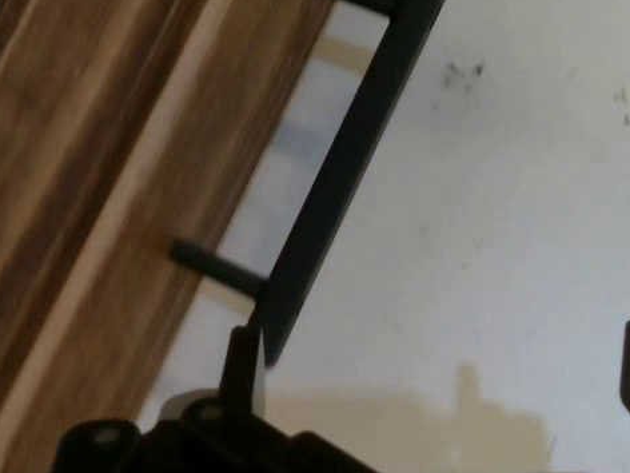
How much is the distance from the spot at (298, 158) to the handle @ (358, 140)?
83 millimeters
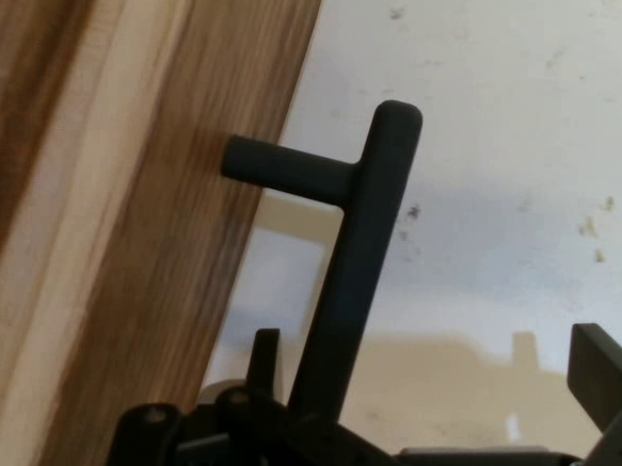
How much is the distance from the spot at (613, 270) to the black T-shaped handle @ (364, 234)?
117 millimeters
